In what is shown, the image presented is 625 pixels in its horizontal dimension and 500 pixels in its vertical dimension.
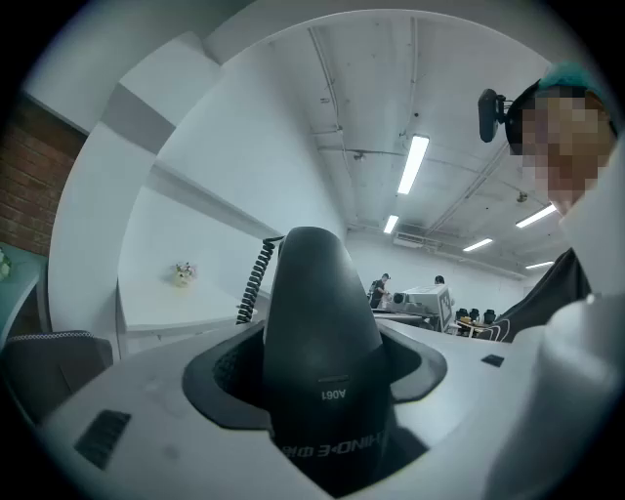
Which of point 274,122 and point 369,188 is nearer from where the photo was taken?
point 274,122

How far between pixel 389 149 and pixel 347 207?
2101 mm

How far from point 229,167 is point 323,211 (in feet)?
7.08

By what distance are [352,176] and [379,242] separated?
2783mm

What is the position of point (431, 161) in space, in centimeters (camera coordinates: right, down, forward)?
(193.7, -145.8, 185.2)

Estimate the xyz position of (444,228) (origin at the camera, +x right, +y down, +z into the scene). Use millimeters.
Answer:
(3794, -622, 3449)

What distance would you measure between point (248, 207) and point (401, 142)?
2204 millimetres

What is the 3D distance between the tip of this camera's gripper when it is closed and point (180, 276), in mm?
1166

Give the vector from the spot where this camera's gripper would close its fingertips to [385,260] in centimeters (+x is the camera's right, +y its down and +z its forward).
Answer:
(232.2, 30.6, 445.5)

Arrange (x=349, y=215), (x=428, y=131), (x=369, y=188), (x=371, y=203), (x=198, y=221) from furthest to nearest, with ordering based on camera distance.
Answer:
(x=349, y=215) > (x=371, y=203) > (x=369, y=188) > (x=428, y=131) > (x=198, y=221)

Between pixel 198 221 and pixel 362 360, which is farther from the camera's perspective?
pixel 198 221

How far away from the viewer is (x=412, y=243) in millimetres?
4167

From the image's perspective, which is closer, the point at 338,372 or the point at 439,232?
the point at 338,372

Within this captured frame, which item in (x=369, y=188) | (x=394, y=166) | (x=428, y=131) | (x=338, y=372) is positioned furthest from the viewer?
(x=369, y=188)

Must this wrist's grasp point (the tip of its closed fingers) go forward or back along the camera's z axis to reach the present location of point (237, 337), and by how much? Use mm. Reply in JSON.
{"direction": "back", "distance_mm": 37}

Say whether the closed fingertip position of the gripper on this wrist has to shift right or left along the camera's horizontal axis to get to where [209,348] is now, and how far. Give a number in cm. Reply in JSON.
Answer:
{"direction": "left", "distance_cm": 6.2}

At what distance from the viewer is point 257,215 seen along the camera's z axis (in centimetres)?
135.1

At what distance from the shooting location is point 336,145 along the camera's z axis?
1.99 meters

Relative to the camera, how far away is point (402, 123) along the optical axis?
4.536 ft

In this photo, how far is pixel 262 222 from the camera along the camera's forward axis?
4.708 feet

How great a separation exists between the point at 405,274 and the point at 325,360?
5124mm

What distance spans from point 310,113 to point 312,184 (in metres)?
1.03

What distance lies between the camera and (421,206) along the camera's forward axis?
10.034 feet

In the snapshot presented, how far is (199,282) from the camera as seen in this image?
3.479ft

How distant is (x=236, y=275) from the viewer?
1446 mm

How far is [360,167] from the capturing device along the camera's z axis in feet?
8.21

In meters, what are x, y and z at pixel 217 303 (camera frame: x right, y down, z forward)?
(-0.713, 0.397, 0.937)
